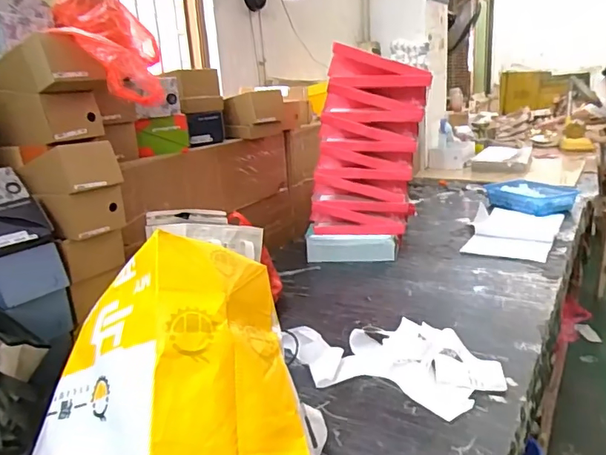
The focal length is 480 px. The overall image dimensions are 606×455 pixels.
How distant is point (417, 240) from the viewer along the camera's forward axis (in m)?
1.64

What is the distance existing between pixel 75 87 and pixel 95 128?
10.6cm

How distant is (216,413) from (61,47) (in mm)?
706

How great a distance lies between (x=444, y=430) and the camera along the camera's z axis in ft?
2.57

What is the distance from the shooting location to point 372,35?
2.69 metres

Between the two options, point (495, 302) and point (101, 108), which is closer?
point (101, 108)

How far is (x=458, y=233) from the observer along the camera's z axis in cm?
167.7

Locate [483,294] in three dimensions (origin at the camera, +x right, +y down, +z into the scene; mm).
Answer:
(469, 173, 1248)

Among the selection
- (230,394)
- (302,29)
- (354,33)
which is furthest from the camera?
(354,33)

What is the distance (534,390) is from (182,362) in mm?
685

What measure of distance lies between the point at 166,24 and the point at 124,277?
1421 millimetres

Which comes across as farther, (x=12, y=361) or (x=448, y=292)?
(x=448, y=292)

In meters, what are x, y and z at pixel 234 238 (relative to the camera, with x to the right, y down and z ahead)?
(-0.162, 0.026, 1.140)

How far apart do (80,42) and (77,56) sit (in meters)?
0.03

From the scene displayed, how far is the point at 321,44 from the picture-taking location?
228.1 centimetres

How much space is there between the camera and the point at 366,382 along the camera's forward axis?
924 mm

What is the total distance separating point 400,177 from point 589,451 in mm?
1118

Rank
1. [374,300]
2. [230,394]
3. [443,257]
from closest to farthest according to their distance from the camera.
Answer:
[230,394]
[374,300]
[443,257]

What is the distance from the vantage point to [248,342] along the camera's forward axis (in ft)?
2.14

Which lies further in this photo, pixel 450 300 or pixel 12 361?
pixel 450 300

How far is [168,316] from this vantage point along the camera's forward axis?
0.62 m

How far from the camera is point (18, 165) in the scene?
97.8 centimetres

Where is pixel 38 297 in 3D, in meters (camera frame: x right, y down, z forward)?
(-0.503, 0.132, 0.936)
